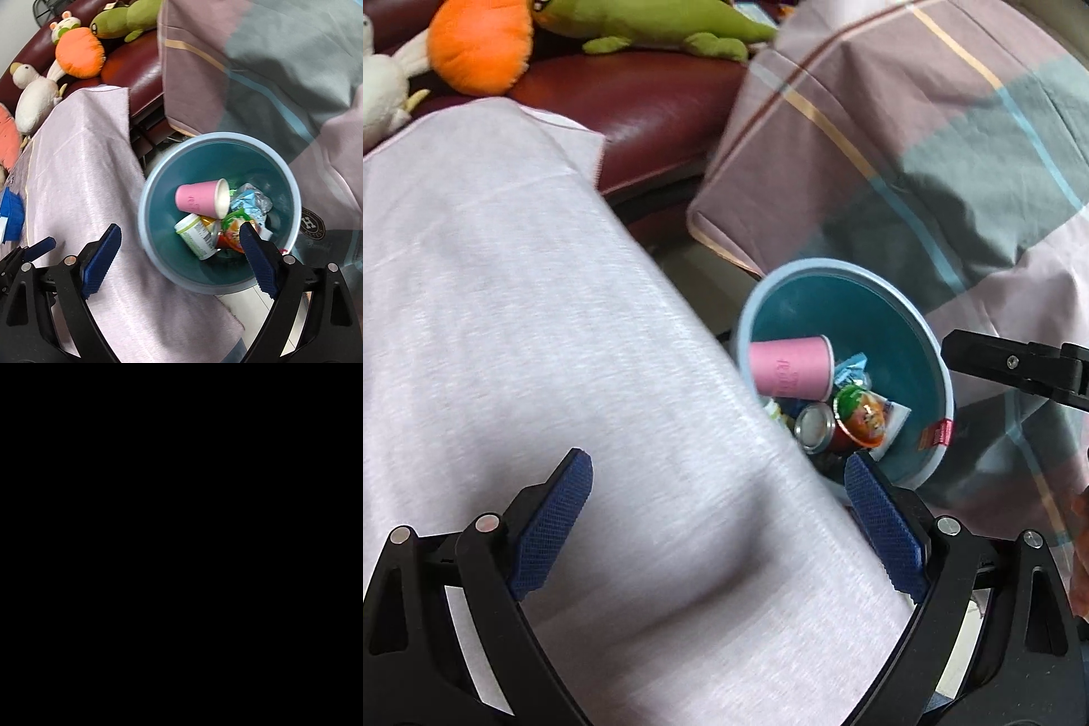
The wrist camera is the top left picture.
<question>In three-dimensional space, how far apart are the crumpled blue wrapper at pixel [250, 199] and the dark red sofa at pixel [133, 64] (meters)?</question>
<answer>0.561</answer>
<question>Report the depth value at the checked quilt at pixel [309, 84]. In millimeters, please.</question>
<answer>111</answer>
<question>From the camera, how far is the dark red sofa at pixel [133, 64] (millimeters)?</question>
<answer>480</answer>
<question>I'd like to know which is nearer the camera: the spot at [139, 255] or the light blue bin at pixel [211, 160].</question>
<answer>spot at [139, 255]</answer>
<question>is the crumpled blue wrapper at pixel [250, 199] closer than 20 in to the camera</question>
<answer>yep</answer>
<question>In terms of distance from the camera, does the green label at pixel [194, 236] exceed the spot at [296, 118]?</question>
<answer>yep</answer>
